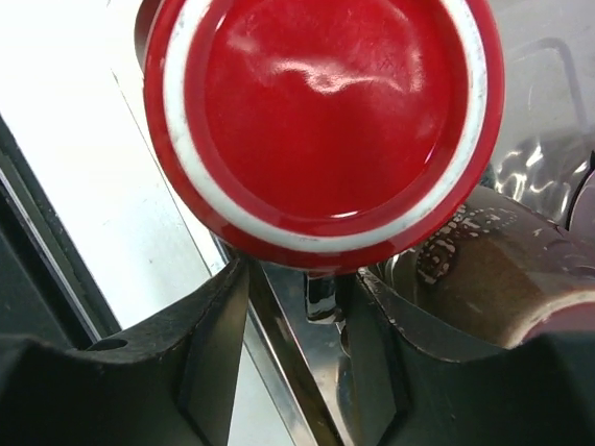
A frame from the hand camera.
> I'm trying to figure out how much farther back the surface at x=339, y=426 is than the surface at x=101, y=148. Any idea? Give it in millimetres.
29mm
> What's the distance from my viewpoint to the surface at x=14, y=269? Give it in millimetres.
187mm
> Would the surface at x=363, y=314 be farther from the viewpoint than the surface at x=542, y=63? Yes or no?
no
